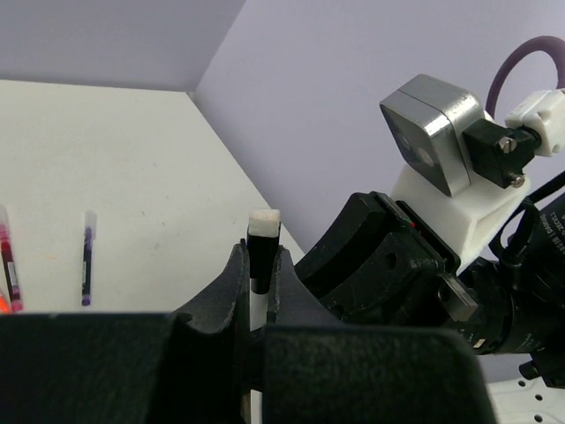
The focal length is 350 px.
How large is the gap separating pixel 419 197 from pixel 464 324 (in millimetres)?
65

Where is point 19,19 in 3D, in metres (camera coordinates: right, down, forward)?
(-0.383, -0.285, 0.502)

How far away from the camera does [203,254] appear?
588 millimetres

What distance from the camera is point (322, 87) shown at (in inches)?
27.38

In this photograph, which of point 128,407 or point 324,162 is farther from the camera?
point 324,162

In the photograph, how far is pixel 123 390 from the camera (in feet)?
0.097

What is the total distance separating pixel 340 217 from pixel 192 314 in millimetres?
113

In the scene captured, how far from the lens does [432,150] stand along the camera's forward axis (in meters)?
0.132

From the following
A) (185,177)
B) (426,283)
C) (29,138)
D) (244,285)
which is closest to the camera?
(244,285)

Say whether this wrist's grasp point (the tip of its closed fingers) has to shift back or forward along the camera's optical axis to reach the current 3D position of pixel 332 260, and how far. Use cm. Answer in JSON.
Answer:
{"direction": "forward", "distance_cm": 1.9}

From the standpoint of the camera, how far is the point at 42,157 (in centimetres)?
51.0

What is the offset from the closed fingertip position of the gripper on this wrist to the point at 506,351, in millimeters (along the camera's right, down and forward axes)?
(130, 58, 40)

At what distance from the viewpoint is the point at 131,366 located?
31 mm

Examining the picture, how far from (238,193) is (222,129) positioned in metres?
0.208

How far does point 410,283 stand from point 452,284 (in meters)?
0.017

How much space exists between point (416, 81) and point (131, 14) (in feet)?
2.065

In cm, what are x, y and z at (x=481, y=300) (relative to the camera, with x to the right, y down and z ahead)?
(10.2, 4.4, 17.4)

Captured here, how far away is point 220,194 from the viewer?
70.3 cm

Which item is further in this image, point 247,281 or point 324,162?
point 324,162

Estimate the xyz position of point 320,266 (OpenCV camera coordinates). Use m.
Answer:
(0.019, 0.026, 0.171)

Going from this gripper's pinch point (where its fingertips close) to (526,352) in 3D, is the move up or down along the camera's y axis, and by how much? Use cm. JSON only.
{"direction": "down", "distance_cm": 6.2}

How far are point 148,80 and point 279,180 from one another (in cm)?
36.2

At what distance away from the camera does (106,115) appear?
0.638m

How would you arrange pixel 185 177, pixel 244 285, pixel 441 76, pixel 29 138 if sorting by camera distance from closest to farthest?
pixel 244 285 < pixel 29 138 < pixel 441 76 < pixel 185 177

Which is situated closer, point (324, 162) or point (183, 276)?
point (183, 276)

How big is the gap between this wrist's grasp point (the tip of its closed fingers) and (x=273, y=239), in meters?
0.017

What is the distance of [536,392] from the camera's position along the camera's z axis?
1.277 ft
